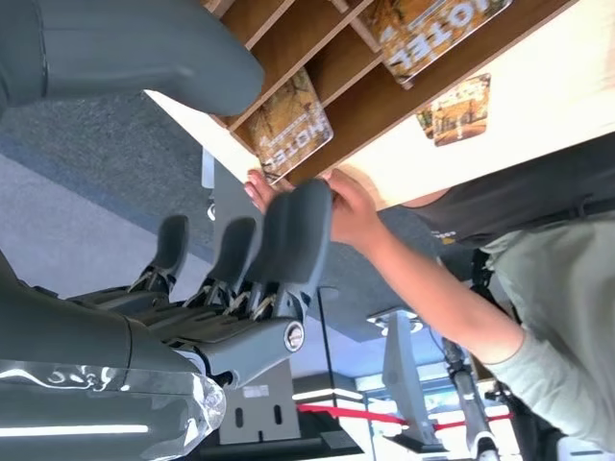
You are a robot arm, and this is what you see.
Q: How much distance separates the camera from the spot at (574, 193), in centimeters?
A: Approx. 86.0 centimeters.
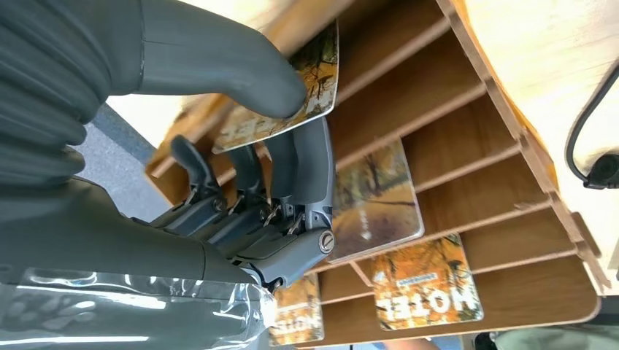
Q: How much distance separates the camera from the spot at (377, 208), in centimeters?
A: Approx. 15.5 centimeters.
